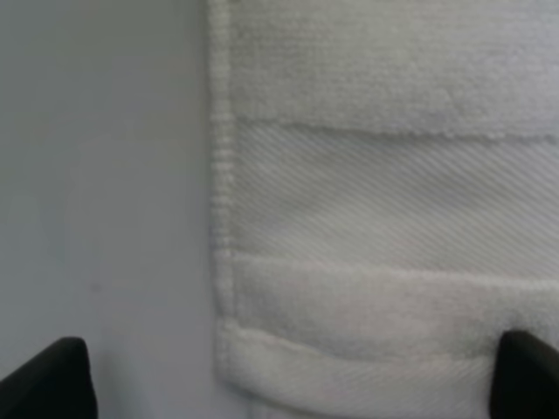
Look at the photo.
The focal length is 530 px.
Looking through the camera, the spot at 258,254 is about 12 cm away.
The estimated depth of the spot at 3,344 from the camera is 14 cm.
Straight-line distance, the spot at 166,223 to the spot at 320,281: 4 cm.
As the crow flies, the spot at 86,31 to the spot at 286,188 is 5 cm.
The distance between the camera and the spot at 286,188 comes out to 11 cm.
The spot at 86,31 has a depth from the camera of 11 cm.
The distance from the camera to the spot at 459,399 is 12 cm.
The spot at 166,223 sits 12 cm from the camera.
